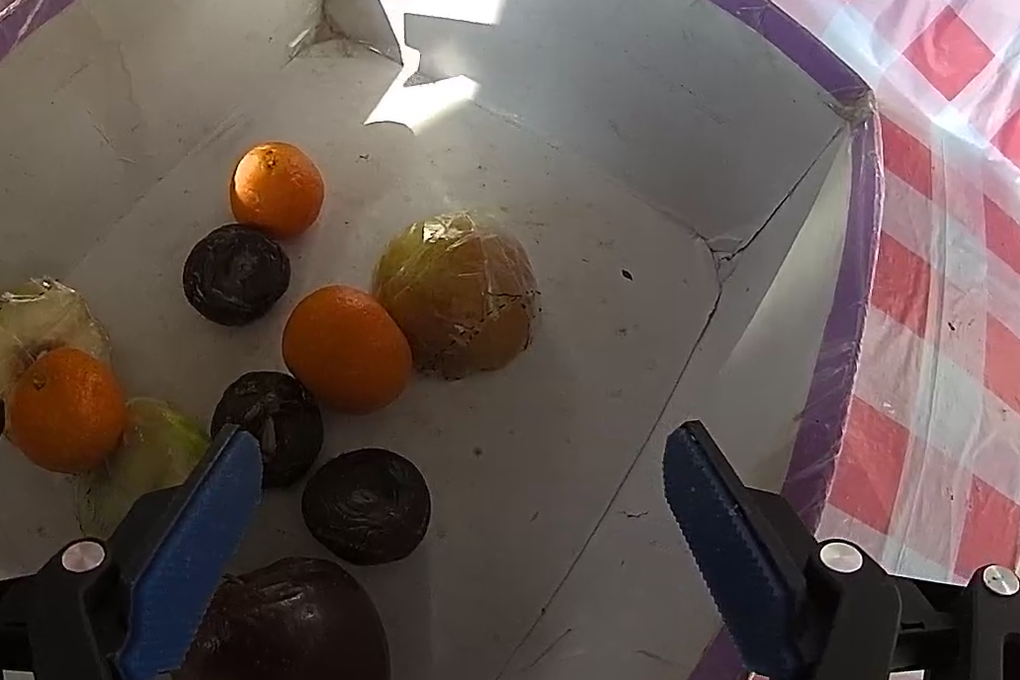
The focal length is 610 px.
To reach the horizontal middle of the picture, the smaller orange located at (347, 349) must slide right.
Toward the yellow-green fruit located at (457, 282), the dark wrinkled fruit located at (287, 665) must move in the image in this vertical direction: up.
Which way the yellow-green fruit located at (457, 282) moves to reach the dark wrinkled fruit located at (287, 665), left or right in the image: left.
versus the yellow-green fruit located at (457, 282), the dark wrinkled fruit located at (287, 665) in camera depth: closer
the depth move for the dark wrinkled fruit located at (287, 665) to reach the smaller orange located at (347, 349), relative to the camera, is farther
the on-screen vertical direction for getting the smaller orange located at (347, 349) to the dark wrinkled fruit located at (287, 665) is down
